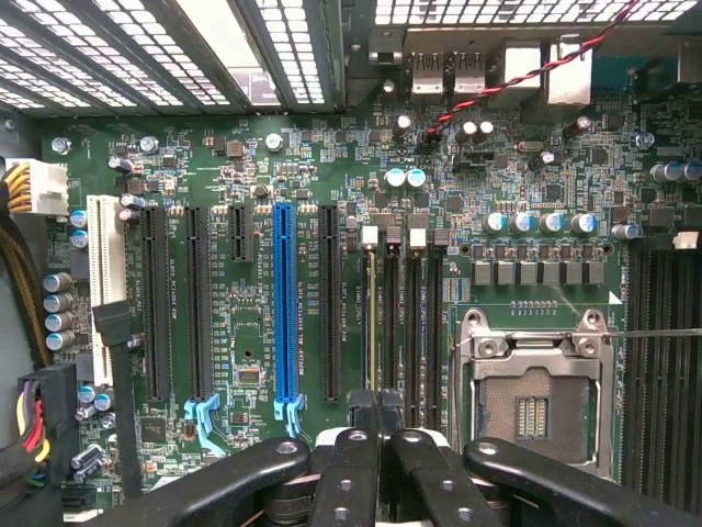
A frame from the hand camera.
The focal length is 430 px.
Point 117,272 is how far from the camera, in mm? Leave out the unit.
199
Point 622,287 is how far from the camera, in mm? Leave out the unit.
204
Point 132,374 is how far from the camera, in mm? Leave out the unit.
210
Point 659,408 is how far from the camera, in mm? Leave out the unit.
206
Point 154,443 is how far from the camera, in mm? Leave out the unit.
212
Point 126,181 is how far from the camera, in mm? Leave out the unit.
202
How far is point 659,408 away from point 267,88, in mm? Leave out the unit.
232
